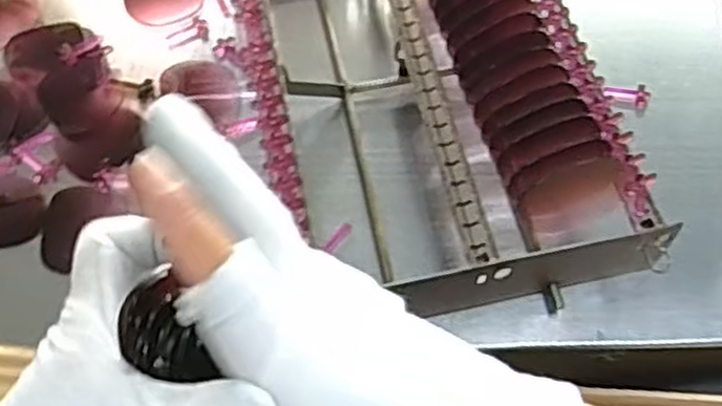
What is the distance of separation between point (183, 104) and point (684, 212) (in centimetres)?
33.4

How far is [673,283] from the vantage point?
0.448 metres

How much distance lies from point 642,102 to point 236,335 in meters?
0.363

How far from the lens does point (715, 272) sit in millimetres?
448

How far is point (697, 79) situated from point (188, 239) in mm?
398

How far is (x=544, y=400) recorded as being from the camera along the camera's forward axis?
245 millimetres

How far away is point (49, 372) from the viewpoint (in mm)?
245

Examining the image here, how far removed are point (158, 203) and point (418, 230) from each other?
284 mm

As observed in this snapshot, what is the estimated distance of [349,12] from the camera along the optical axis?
24.50 inches

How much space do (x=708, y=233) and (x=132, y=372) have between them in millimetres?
351

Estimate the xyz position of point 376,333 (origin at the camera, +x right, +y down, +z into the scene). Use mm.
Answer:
(5, 39, 246)

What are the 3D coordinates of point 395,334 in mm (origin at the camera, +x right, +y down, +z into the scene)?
(11, 41, 251)

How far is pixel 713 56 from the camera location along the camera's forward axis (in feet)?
1.677

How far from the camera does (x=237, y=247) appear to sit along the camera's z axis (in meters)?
0.231

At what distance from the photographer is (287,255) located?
0.244m

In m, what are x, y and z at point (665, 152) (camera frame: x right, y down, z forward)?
(0.191, -0.032, 0.485)

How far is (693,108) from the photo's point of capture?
19.53 inches

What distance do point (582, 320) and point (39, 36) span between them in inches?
15.52
